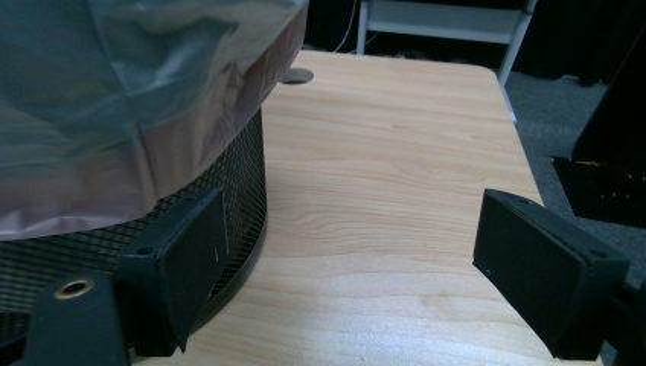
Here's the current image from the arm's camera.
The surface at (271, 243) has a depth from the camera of 9 in.
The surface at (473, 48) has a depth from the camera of 73 in.
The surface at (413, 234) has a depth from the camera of 9 in.
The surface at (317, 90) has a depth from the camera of 15 in.
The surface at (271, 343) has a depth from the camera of 7 in.
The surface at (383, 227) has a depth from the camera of 9 in.
